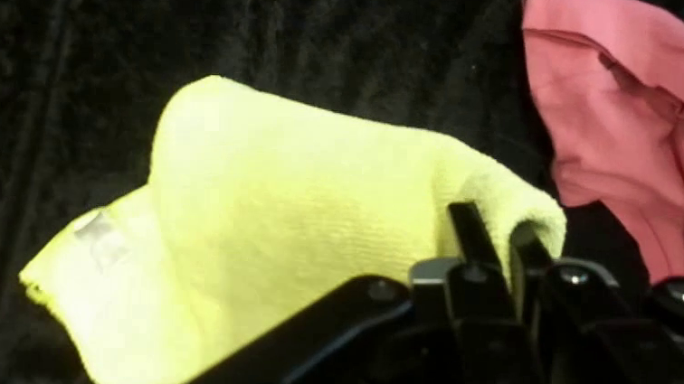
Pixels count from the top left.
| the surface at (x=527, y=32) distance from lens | 31.6 centimetres |
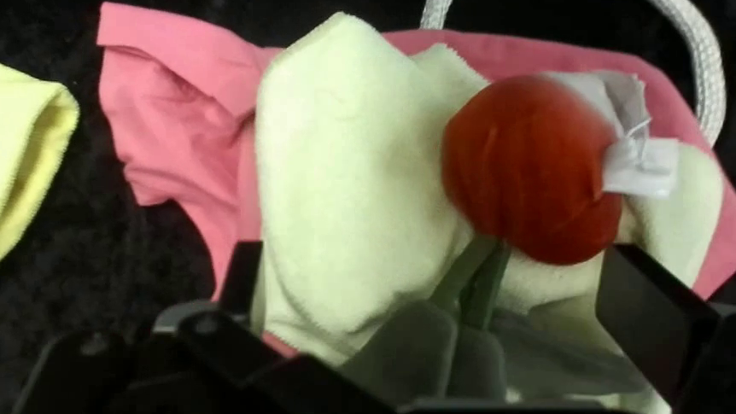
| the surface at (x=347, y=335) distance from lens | 27.7 centimetres |
